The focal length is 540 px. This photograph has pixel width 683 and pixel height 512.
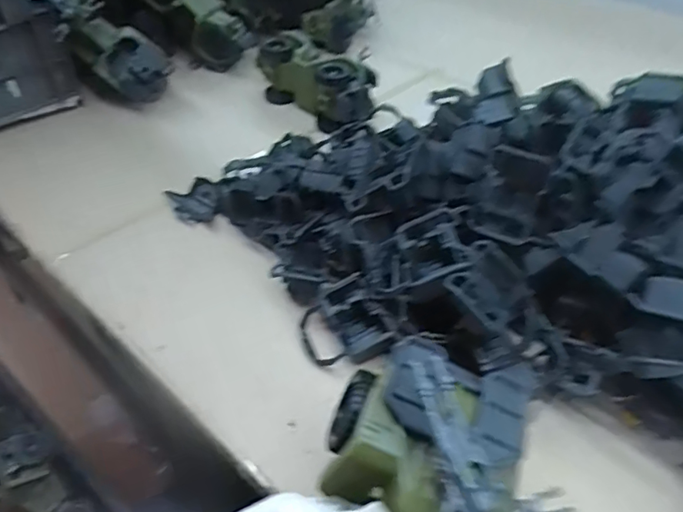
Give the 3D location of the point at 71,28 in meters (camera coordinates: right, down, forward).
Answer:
(-0.336, -0.284, 0.668)

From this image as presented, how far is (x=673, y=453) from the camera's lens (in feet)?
1.246

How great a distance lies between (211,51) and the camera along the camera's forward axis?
2.706ft

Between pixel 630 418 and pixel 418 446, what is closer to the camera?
pixel 418 446

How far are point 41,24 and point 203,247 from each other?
0.367 m

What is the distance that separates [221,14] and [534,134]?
579 millimetres

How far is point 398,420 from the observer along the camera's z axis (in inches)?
9.43

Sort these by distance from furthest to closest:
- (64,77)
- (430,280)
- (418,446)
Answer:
(64,77) → (430,280) → (418,446)

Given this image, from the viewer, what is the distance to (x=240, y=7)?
0.856 meters

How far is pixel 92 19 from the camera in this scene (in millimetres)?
710

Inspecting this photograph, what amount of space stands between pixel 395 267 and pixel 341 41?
22.62 inches

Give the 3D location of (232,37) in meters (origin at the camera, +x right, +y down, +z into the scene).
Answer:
(-0.165, -0.331, 0.812)

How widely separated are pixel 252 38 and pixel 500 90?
537 millimetres

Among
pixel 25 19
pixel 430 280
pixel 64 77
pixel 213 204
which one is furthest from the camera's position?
pixel 64 77

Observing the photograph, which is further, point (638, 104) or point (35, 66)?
point (35, 66)

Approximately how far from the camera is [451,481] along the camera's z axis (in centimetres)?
20.7

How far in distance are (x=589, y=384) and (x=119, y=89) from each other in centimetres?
64.6

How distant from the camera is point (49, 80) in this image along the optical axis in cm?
71.3

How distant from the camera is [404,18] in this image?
45.05 inches

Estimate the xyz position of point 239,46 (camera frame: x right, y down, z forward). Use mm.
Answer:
(-159, -327, 838)

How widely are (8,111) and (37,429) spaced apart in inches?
16.35

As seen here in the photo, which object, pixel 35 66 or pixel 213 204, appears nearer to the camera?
pixel 213 204

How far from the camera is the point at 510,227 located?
0.425 metres
